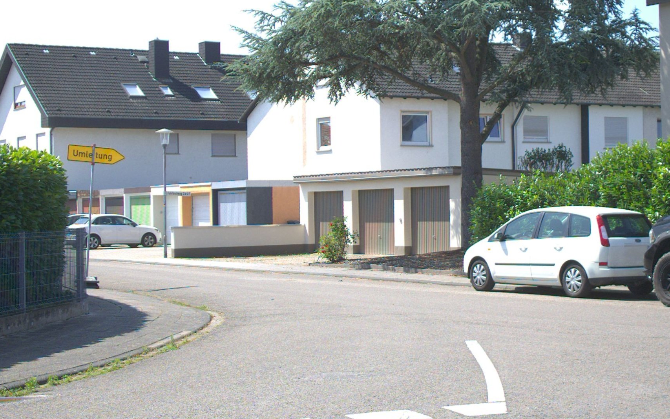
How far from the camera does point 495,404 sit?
10.0 m

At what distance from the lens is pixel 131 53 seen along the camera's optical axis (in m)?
75.8

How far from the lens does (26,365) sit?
1428 cm

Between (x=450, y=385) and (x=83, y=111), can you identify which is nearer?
(x=450, y=385)

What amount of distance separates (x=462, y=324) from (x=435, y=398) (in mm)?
7207

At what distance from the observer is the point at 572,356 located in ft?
43.6

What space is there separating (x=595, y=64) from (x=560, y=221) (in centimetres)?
1448

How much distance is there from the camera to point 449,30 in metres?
34.9

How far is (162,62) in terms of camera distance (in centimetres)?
7478

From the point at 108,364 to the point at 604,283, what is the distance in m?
11.1

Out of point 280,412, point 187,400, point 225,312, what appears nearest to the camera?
point 280,412

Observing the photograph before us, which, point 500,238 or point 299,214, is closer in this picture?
point 500,238

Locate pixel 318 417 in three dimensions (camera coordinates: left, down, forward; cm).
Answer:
(12, 149, 969)

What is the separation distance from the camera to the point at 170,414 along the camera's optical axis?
10.2 metres

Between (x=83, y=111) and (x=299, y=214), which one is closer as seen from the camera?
(x=299, y=214)

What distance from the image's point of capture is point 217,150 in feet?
240

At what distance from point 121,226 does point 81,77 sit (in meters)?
18.8

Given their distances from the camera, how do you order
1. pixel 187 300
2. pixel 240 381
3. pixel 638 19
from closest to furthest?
pixel 240 381 < pixel 187 300 < pixel 638 19

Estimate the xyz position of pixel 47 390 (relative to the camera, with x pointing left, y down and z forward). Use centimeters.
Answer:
(270, 169, 1266)

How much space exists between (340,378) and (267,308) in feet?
31.3

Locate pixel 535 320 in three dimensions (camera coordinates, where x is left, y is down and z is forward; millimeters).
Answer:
(-2610, 1439, 17522)

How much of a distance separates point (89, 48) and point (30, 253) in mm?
58924

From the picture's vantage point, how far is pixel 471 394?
34.8ft
